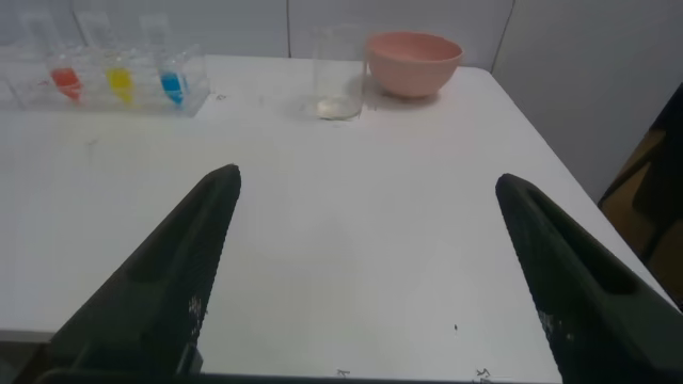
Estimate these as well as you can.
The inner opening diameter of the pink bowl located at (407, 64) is 14.2 cm.
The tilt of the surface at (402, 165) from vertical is 90 degrees.
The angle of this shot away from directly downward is 50 degrees.
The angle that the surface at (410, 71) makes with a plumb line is 18 degrees.
